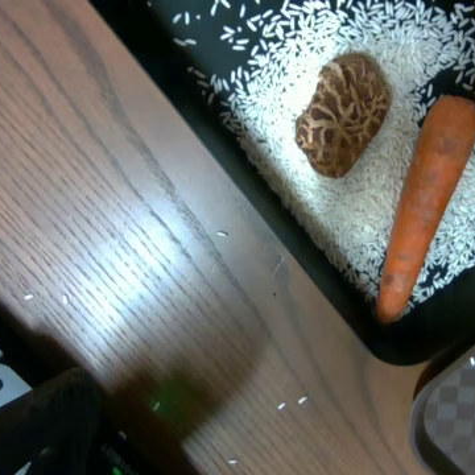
Width of the carrot greater than 0.04 m?
[A] Yes
[B] No
[B] No

Actual length of the carrot, please.
[A] 0.14 m
[B] 0.03 m
[C] 0.01 m
[D] 0.06 m
[A] 0.14 m

The carrot is how far from the camera?
[A] 0.22 m
[B] 0.11 m
[A] 0.22 m

